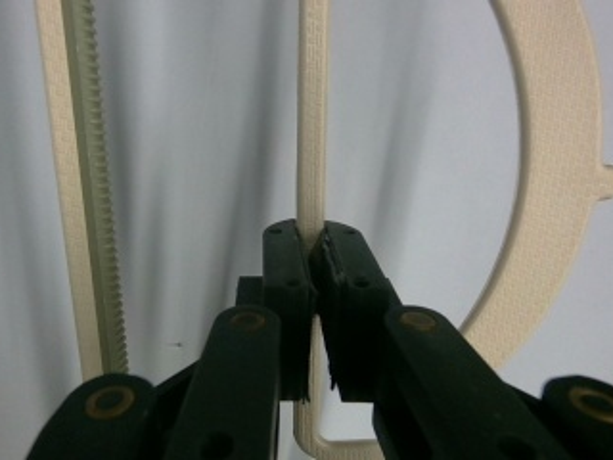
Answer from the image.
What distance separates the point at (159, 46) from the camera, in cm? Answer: 13.0 cm
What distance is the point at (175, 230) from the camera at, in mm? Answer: 142 mm
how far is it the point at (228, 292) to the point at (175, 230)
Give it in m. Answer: 0.032 m
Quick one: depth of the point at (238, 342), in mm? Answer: 62 mm
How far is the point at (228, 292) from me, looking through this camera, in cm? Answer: 15.6 cm
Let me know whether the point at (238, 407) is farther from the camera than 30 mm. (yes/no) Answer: yes
